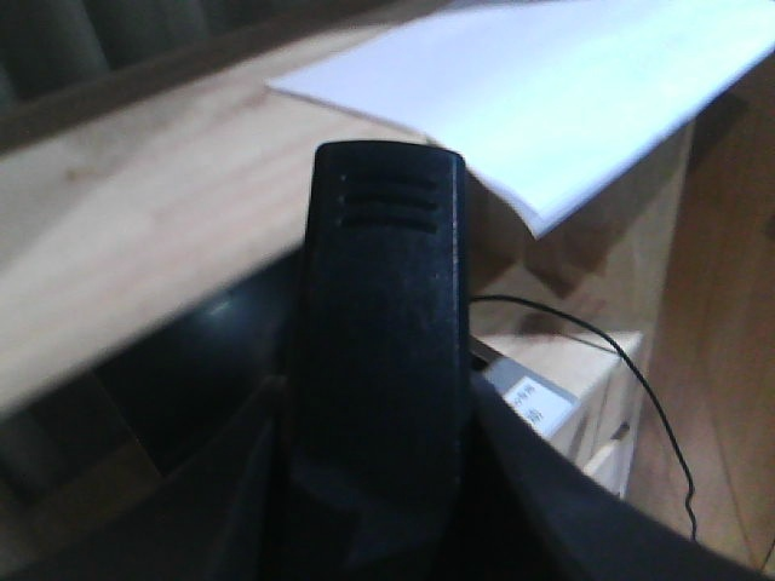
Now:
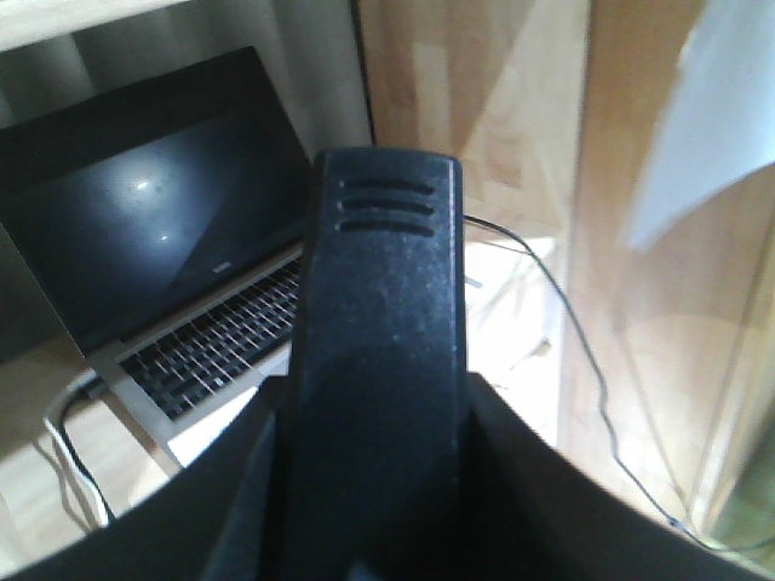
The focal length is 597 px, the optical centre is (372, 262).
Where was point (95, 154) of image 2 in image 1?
hidden
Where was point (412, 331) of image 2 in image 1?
moved
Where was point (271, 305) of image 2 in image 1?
hidden
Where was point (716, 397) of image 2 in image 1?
out of view
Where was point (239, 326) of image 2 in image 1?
hidden
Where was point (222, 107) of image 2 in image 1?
hidden
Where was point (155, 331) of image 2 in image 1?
hidden
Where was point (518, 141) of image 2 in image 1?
[604, 231]
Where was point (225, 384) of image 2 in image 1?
hidden
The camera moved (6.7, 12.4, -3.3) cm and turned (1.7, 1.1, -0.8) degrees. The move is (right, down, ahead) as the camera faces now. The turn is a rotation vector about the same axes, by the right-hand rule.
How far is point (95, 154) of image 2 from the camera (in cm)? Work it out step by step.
Same point in image 1: hidden, so can't triangulate
Estimated depth ~ 58.7 cm
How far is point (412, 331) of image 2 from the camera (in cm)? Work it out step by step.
Same point in image 1: it moved, so can't triangulate
Estimated depth ~ 10.5 cm
